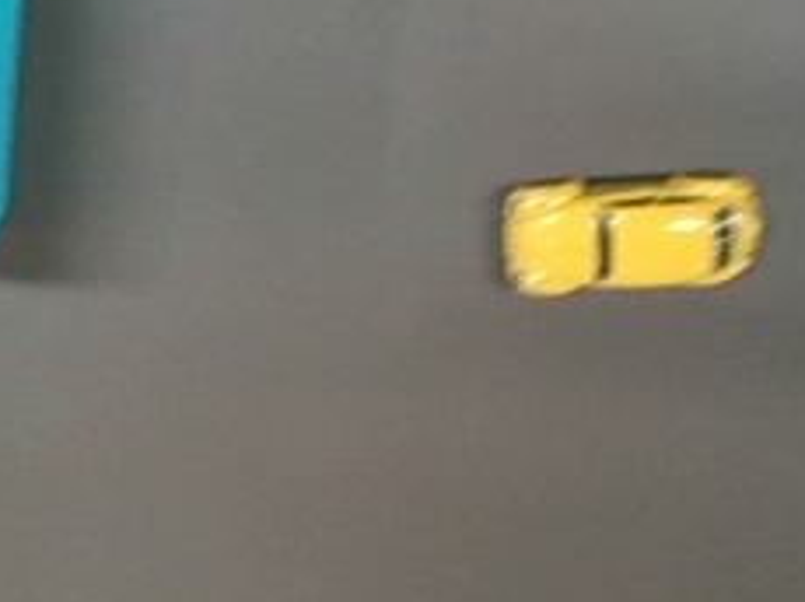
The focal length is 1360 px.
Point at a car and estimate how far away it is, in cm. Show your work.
Location: (691, 225)
Edge pixels: (501, 240), (760, 229)
Apparent size = √((760 − 501)² + (240 − 229)²) = 259 px
Physical size ≈ 10.9 cm
Depth = focal length × physical size / apparent size = 1360 × 10.9 / 259 = 57.2 cm
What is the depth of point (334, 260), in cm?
59.9
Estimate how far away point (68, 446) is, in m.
0.623
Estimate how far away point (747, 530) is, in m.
0.622
